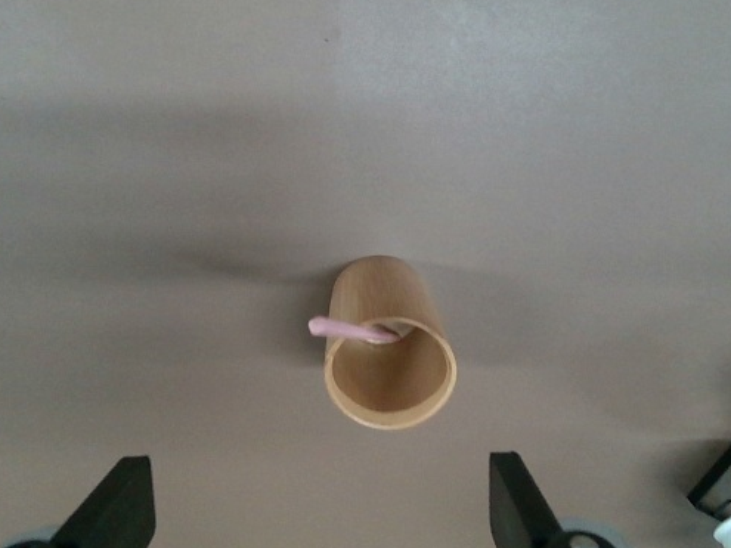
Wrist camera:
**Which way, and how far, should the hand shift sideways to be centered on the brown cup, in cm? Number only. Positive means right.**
3.3

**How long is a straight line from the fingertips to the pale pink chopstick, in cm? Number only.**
11.0

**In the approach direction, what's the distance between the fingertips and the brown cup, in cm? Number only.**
23.9

